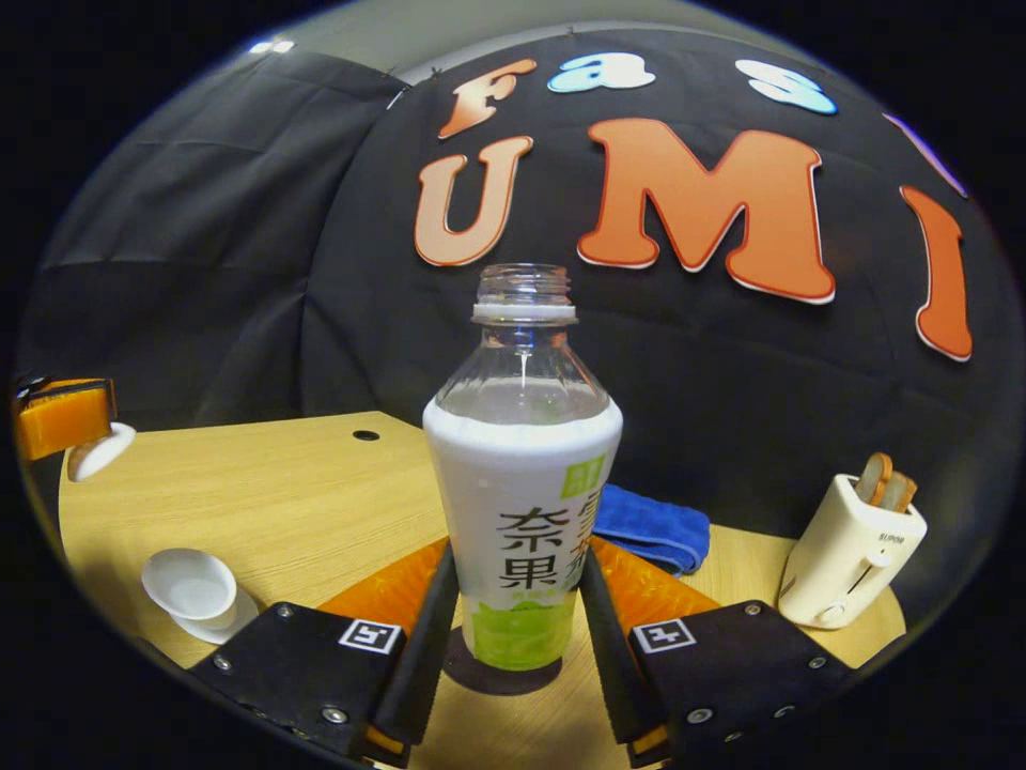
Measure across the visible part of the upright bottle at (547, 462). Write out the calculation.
Physical size ≈ 4.8 cm
Edge pixels: (438, 484), (616, 450)
Size in the image = √((616 - 438)² + (484 - 450)²) = 181 px
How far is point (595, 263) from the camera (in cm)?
43.3
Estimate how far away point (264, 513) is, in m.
0.292
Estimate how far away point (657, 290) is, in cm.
39.9
